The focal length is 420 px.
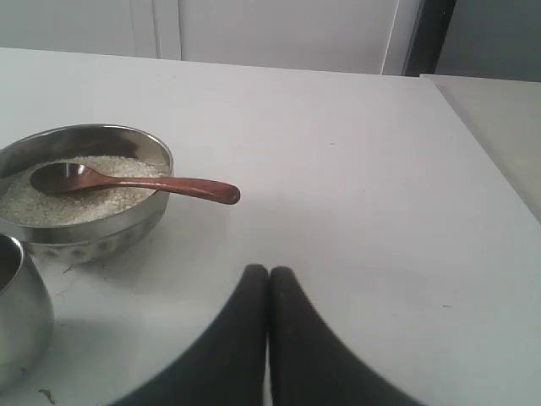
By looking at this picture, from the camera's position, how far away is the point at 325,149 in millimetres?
503

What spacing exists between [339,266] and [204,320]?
120 millimetres

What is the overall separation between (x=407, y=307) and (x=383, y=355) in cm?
5.0

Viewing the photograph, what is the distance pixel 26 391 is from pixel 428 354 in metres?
0.26

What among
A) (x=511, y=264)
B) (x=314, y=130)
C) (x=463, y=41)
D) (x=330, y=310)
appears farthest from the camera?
(x=463, y=41)

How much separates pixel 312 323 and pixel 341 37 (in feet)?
3.77

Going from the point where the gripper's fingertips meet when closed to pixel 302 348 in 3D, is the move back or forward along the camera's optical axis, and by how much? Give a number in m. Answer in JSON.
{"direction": "back", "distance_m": 0.049}

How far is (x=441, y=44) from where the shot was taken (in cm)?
110.6

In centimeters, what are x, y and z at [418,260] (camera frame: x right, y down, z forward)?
(12.8, 6.5, 35.9)

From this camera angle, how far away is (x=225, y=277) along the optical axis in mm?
328

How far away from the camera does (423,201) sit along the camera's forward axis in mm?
431

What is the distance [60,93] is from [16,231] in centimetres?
36.9

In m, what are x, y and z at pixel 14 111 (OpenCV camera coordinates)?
(-0.322, -0.094, 0.532)

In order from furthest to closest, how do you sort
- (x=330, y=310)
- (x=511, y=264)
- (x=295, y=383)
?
(x=511, y=264)
(x=330, y=310)
(x=295, y=383)

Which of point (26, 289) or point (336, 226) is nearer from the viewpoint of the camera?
point (26, 289)

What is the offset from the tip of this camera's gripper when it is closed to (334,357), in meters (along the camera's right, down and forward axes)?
(0.011, -0.003, -0.051)

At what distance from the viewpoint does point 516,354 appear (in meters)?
0.29

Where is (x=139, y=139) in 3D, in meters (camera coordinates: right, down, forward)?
(-0.113, -0.040, 0.364)

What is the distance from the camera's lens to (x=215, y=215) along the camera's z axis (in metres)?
0.39

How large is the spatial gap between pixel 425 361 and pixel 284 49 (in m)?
0.97

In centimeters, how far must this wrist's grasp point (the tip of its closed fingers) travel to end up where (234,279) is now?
21.2

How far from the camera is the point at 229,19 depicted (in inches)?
41.83

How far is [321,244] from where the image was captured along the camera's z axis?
367 millimetres

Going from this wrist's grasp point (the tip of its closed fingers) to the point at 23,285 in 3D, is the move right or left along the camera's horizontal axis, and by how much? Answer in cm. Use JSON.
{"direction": "left", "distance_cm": 13.3}

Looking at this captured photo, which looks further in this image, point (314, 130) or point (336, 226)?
point (314, 130)

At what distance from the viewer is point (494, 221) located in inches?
16.24

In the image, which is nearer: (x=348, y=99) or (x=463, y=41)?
(x=348, y=99)
